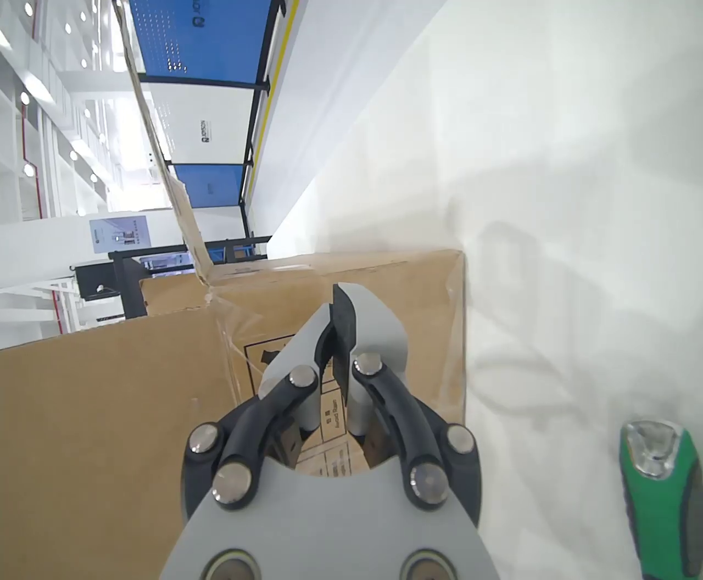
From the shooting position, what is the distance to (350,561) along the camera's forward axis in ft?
0.179

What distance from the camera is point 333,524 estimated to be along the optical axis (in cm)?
5.8

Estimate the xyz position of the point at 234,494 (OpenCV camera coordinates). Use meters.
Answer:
(-0.025, 0.045, 0.058)

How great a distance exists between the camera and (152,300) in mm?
421

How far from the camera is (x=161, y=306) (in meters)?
0.426

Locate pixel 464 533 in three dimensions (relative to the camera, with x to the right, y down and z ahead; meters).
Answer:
(0.026, 0.055, 0.058)

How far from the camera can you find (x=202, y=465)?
0.208 ft

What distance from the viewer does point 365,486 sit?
0.062 m

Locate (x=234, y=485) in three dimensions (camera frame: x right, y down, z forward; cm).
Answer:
(-2.6, 4.4, 5.9)

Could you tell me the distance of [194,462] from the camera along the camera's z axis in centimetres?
6.4

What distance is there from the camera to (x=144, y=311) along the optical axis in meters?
0.894

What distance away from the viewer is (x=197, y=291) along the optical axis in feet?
1.399
